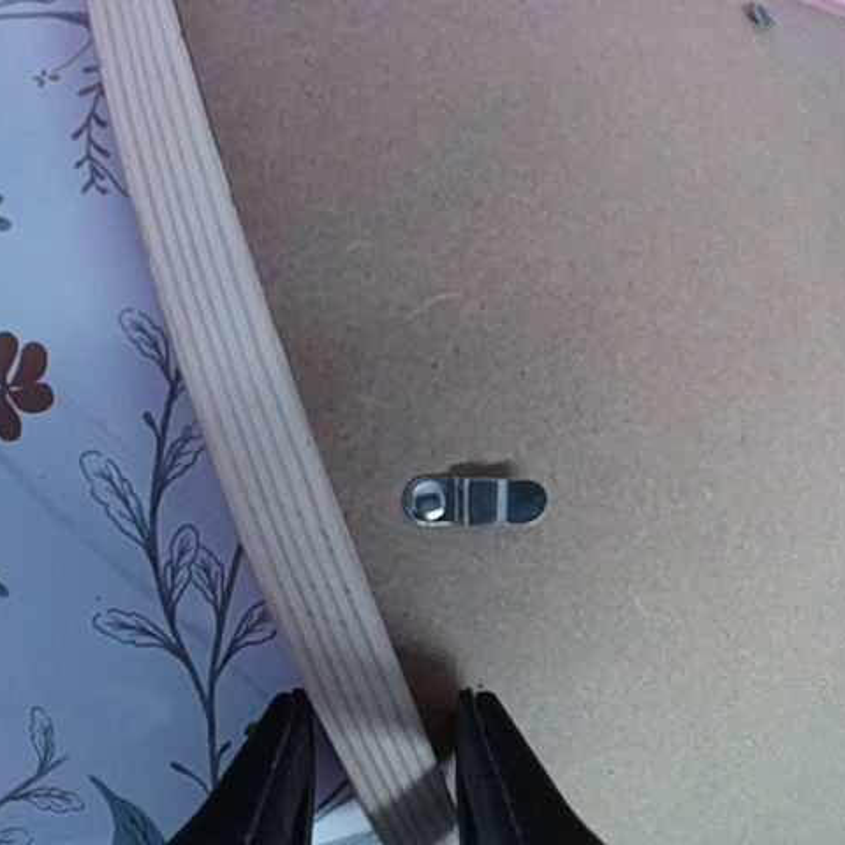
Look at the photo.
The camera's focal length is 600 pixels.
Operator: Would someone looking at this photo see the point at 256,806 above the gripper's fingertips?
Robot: No.
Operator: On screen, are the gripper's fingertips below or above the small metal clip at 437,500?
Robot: Below.
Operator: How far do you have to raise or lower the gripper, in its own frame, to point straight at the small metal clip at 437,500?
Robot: Up by 28 millimeters.
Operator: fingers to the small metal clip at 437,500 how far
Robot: 39 millimeters.
